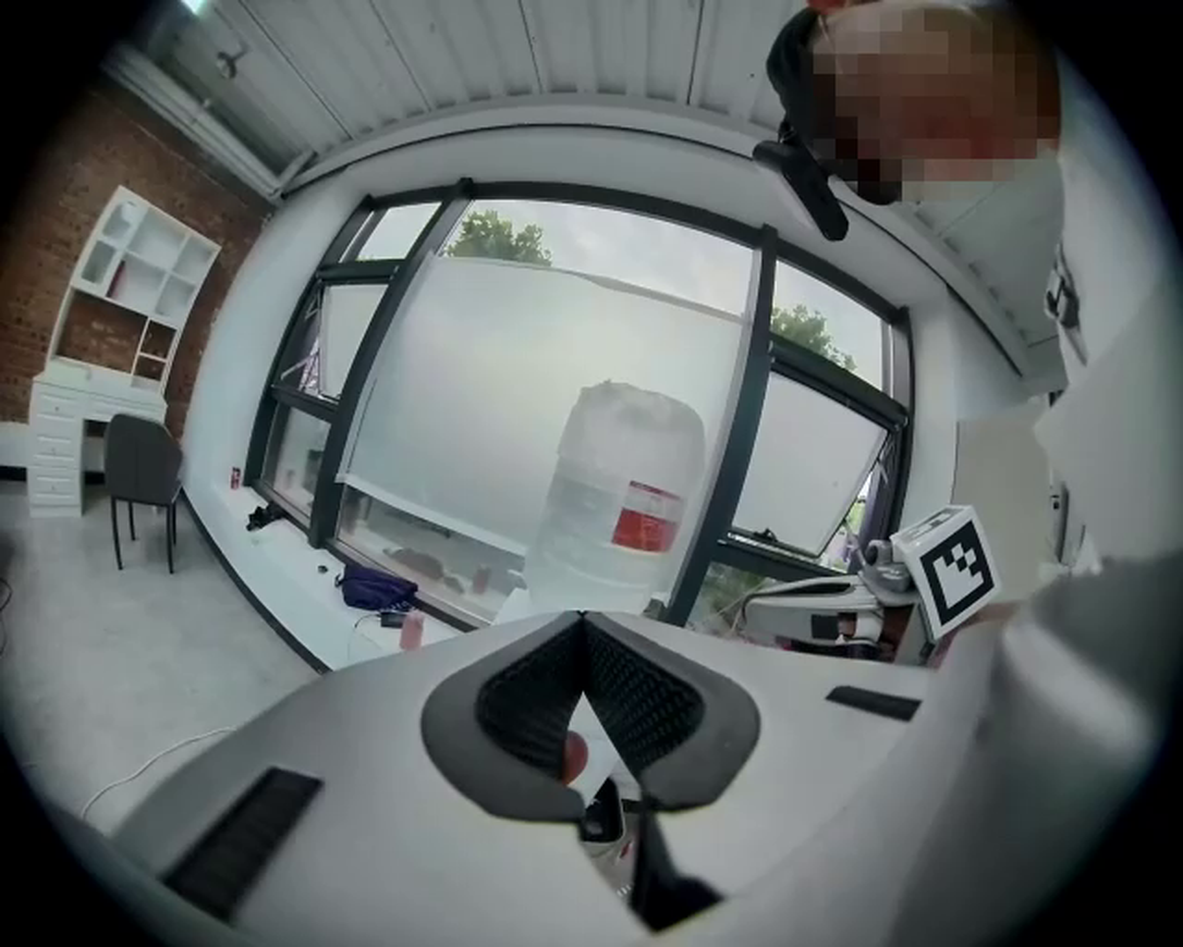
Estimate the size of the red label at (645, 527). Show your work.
Actual size ≈ 9.6 cm
Edges: (639, 550), (658, 489)
Size in the image = √((658 − 639)² + (550 − 489)²) = 64 px
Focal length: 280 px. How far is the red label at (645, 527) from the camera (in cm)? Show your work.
Distance from the camera = focal length × actual size ÷ size in the image = 280 × 9.6 ÷ 64 = 42.0 cm
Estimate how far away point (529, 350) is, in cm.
108.6
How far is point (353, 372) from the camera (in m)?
1.047
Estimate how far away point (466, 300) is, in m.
1.122
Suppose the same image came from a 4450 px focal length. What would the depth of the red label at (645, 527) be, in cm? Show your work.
Distance from the camera = focal length × actual size ÷ size in the image = 4450 × 9.6 ÷ 64 = 667.5 cm
